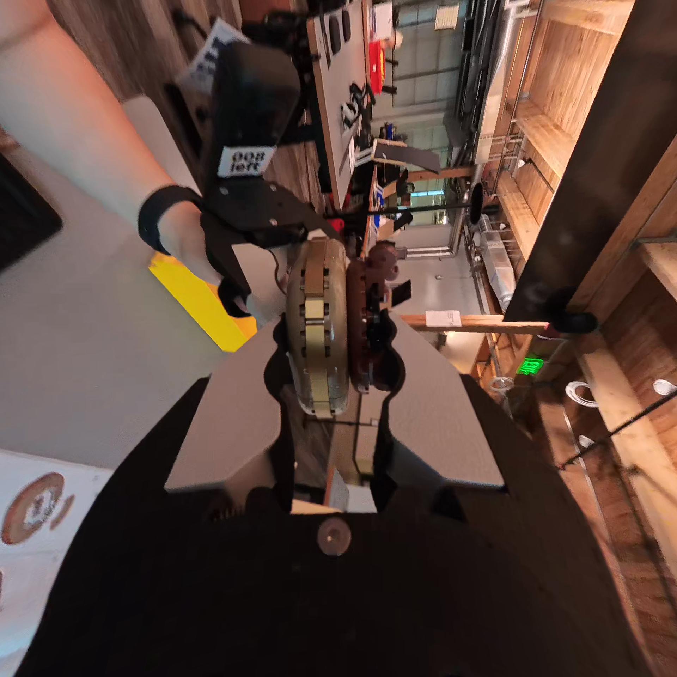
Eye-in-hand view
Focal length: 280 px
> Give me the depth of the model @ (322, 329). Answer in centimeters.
11.9 cm.
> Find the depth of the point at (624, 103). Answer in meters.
1.877 m.
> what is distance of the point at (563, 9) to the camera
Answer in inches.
142.7 in.
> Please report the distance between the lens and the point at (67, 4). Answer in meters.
0.988 m.
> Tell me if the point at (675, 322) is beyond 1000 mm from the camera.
Yes.
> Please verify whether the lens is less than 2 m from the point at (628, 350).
No.
